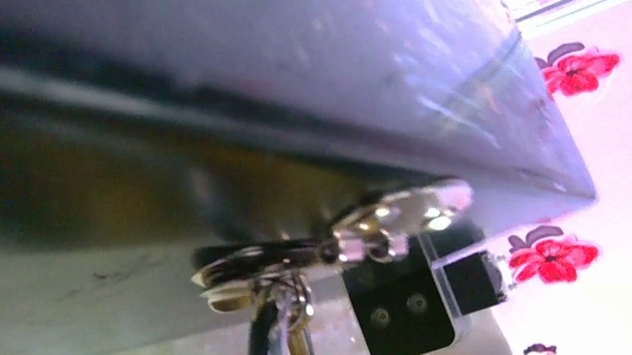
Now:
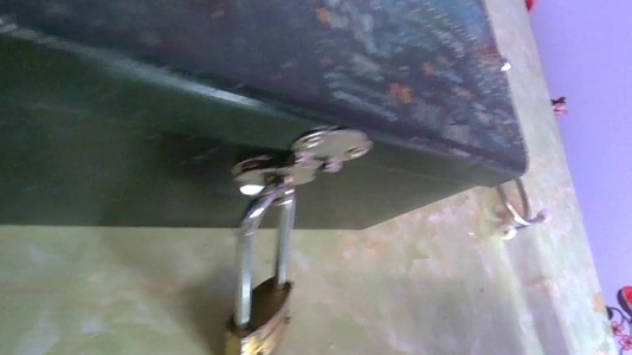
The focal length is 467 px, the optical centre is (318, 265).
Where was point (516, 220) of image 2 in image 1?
hidden
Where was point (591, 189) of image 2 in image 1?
hidden
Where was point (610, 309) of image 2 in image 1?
out of view
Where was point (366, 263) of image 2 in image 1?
out of view
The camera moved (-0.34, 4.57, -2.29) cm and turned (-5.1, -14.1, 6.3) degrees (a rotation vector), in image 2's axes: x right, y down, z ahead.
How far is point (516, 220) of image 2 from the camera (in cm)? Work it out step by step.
Same point in image 1: hidden, so can't triangulate
Depth ~ 36.8 cm
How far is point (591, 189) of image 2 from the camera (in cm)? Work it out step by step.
Same point in image 1: hidden, so can't triangulate
Depth ~ 65.0 cm
